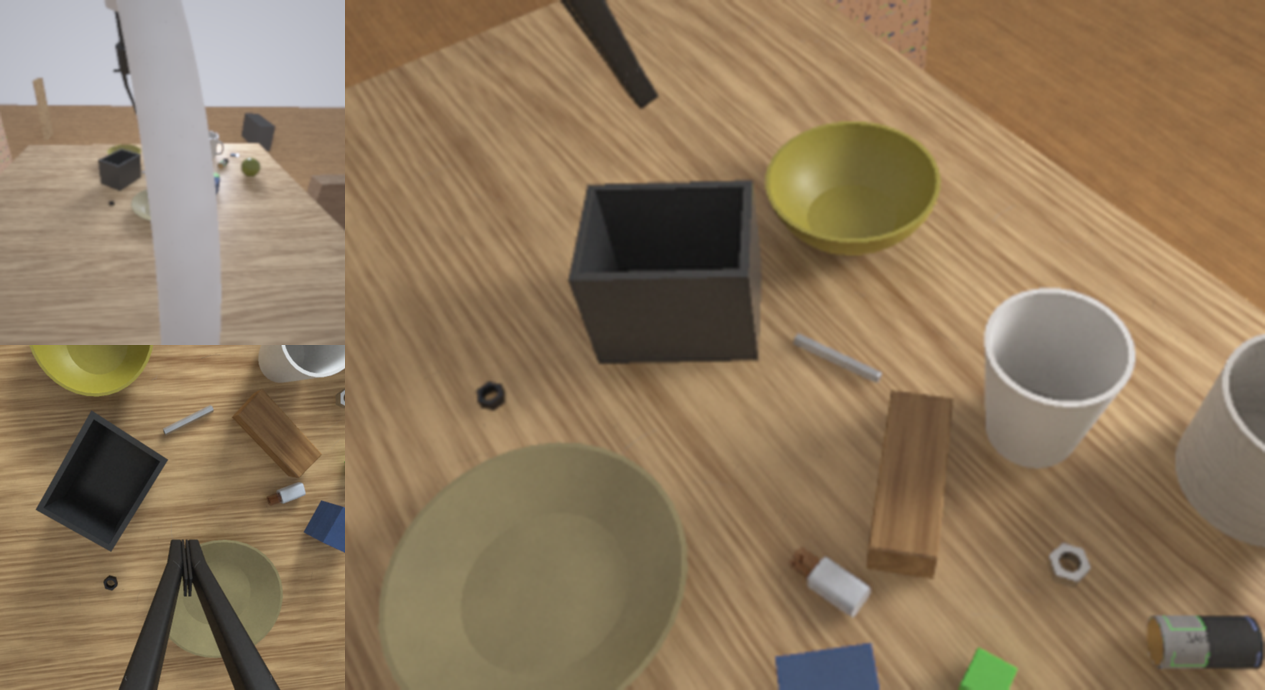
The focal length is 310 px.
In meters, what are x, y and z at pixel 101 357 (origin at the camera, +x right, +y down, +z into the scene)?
(-0.079, -0.176, 0.339)

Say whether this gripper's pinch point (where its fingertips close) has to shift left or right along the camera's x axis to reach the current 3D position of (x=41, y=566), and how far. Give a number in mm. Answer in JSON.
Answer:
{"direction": "left", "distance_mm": 172}

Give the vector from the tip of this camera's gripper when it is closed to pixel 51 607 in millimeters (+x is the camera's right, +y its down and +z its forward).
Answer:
(-165, 101, 244)

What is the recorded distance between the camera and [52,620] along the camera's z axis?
0.406 metres

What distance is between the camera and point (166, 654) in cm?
43.2

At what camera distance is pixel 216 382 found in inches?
14.13

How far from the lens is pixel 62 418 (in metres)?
0.353

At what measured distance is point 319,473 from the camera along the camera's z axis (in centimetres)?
39.3

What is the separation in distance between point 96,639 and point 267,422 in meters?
0.351

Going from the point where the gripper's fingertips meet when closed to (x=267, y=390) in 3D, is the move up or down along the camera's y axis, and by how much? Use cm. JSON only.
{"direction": "up", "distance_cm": 16.6}

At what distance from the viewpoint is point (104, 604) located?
1.337ft

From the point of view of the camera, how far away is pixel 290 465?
35.8cm

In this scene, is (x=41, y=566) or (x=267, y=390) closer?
(x=267, y=390)

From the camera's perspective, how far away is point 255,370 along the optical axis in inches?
14.16

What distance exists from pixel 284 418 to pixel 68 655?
0.408m

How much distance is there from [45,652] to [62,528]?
177mm

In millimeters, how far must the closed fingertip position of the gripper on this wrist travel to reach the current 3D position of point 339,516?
274

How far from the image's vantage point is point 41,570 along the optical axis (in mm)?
390

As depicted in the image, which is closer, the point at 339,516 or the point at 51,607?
the point at 339,516

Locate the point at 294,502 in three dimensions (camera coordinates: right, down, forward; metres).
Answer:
(0.158, -0.019, 0.399)

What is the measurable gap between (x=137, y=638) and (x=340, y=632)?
293mm

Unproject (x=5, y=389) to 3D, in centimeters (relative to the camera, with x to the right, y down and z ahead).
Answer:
(-18.6, -14.3, 34.2)

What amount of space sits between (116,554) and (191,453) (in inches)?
6.17

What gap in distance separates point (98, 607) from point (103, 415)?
0.243 metres
